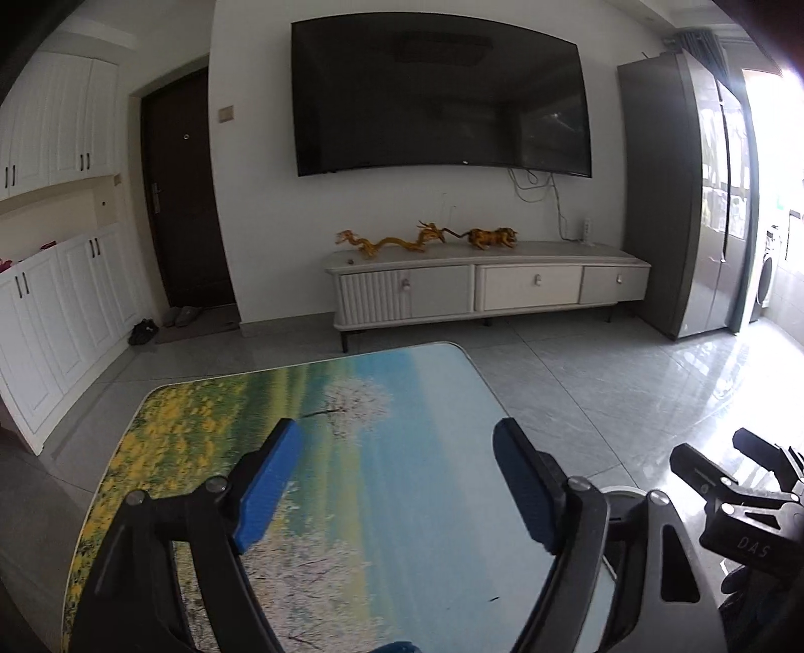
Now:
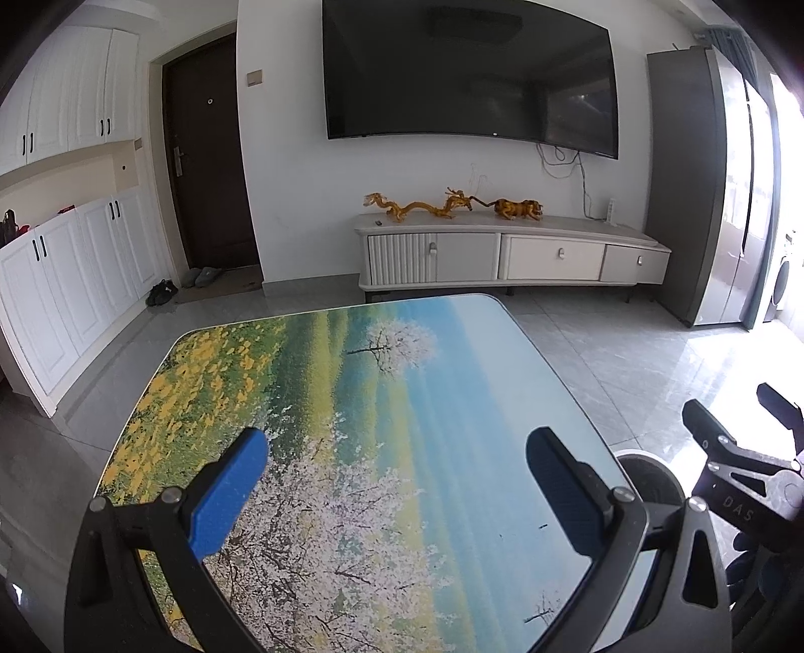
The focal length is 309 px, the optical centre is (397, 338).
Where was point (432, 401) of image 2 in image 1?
[384, 469]
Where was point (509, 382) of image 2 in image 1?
[466, 444]
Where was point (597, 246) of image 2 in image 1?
[574, 269]
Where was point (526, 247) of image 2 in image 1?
[502, 276]
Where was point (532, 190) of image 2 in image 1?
[506, 216]
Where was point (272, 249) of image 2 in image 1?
[247, 289]
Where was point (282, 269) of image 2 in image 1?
[258, 309]
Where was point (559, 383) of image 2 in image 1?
hidden
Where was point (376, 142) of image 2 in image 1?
[346, 177]
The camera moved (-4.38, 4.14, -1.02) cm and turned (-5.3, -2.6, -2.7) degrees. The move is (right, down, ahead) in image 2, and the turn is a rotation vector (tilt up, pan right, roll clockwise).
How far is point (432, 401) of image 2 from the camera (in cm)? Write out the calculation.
Match in image 1: (384, 469)
Lens distortion: too large to triangulate
Depth by eye ≈ 33.0 cm
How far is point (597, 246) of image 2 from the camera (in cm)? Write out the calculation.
Match in image 1: (574, 269)
Lens distortion: too large to triangulate
Depth by eye ≈ 127.1 cm
